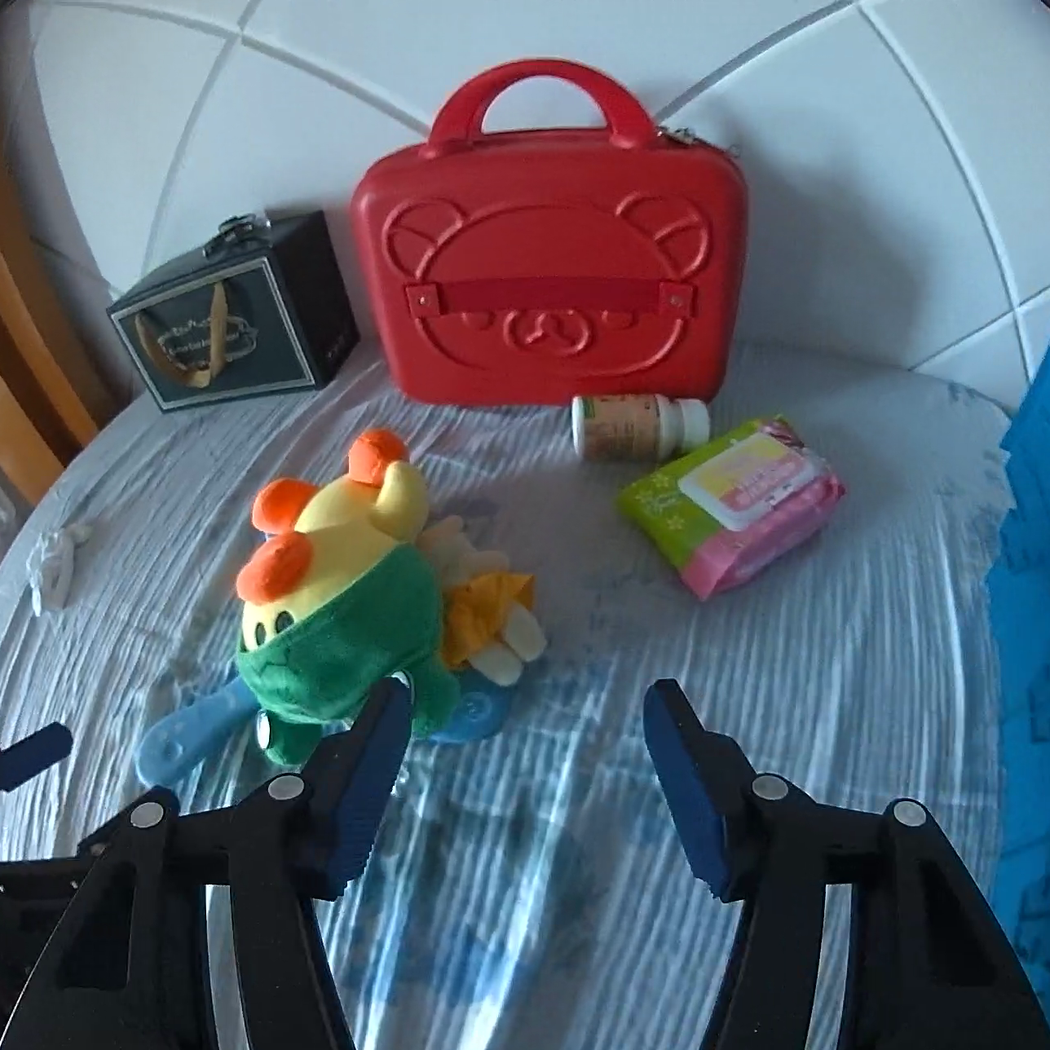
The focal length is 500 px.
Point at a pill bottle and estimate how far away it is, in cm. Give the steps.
Position in the image: (638, 425)
Edge pixels: (641, 395), (641, 460)
Size in pixels = 460 - 395 = 65 px
Real size ≈ 4.7 cm
Distance from the camera = focal length × real size / size in pixels = 500 × 4.7 / 65 = 36.2 cm
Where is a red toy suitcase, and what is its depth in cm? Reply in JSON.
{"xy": [534, 266], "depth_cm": 29.9}
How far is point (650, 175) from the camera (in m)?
0.238
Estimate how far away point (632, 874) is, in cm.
21.4
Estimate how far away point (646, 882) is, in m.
0.211
